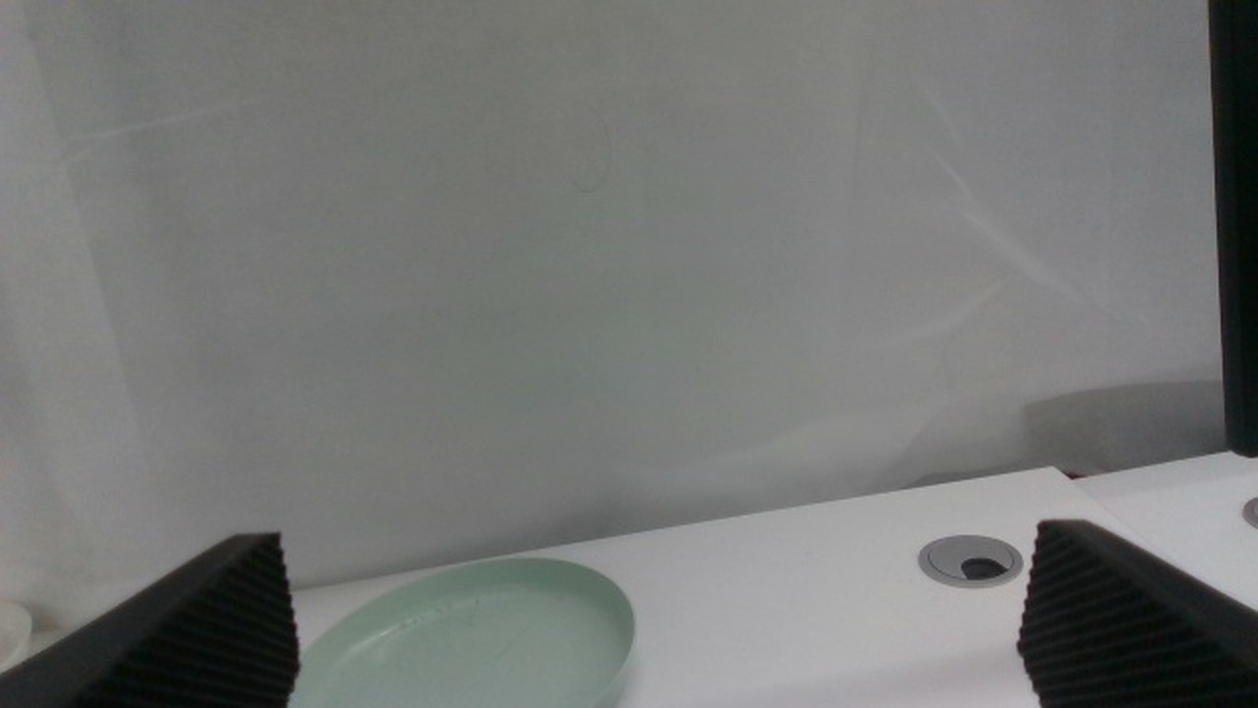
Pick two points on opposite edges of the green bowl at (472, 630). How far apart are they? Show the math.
True size ~ 18.0 cm
Edge pixels: (325, 632), (633, 632)
Size in pixels = 633 - 325 = 308 px
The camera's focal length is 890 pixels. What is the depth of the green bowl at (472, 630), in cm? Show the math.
Depth = focal length * true size / size in pixels = 890 * 18.0 / 308 = 52.0 cm
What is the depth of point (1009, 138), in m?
0.602
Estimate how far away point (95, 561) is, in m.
0.599
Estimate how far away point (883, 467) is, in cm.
64.9
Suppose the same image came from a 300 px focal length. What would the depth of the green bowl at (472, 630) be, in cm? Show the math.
Depth = focal length * true size / size in pixels = 300 * 18.0 / 308 = 17.5 cm
